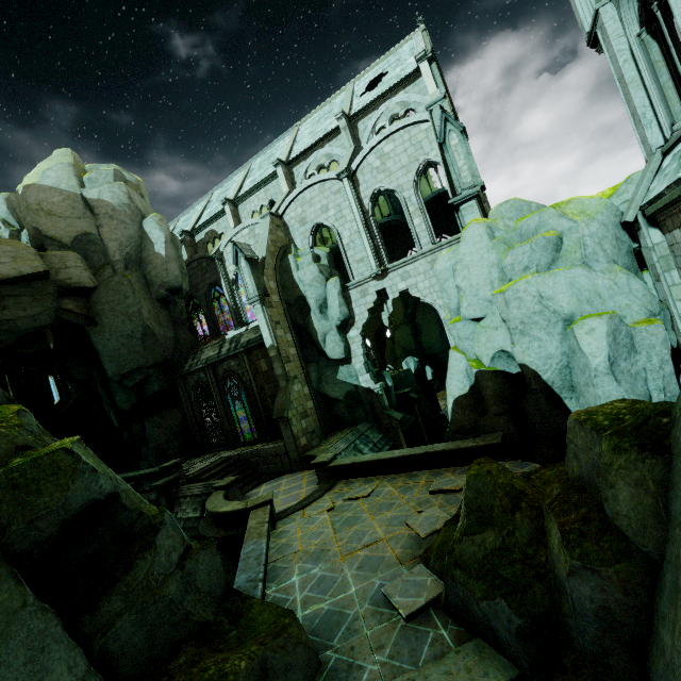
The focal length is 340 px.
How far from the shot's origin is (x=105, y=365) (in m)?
22.1

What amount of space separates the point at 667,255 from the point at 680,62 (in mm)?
4359

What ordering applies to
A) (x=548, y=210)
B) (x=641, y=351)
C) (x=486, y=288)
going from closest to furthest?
(x=641, y=351), (x=548, y=210), (x=486, y=288)

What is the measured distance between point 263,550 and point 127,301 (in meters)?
19.0

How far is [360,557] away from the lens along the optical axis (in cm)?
865

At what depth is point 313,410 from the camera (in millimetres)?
20016

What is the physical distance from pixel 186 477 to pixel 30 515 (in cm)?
1450

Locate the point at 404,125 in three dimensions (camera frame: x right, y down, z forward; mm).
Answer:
(3533, -11826, 18688)

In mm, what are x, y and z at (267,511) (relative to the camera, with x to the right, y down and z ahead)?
(-2554, 5983, 11930)

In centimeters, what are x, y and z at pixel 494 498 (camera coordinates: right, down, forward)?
(261, 268, 579)

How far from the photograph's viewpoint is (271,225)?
22.2 metres

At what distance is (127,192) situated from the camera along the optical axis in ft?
76.7

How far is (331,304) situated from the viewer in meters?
21.1

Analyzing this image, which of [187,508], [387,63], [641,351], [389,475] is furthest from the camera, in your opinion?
[387,63]

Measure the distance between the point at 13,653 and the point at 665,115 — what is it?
15500 mm

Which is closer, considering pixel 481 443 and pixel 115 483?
pixel 115 483

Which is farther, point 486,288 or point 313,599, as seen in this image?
point 486,288

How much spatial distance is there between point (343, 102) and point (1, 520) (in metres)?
31.1

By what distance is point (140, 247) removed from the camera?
2361 cm

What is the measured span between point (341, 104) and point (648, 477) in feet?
102

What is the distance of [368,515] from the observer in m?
10.7

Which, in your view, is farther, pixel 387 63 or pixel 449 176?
pixel 387 63

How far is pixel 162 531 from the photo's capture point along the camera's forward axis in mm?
6301
